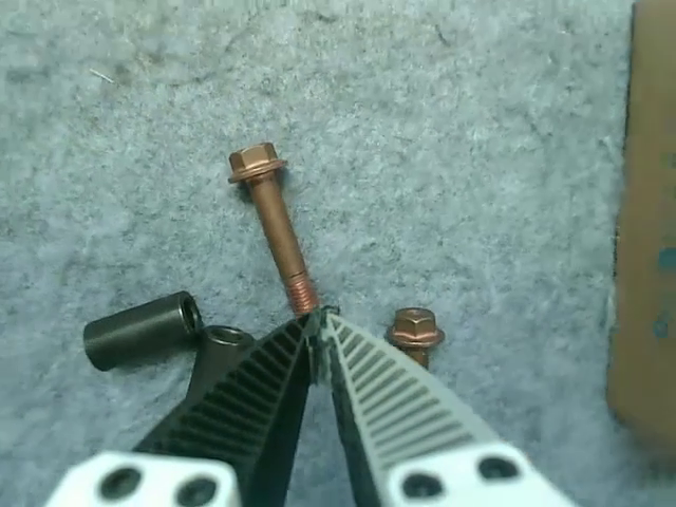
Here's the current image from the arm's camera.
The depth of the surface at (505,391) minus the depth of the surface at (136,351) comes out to one inch.
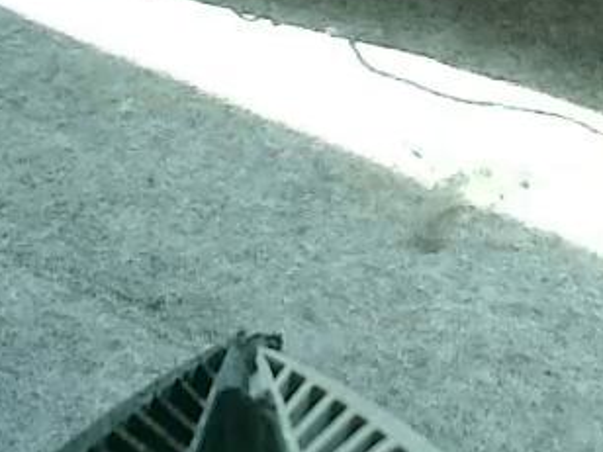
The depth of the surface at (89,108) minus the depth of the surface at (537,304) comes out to two inches.
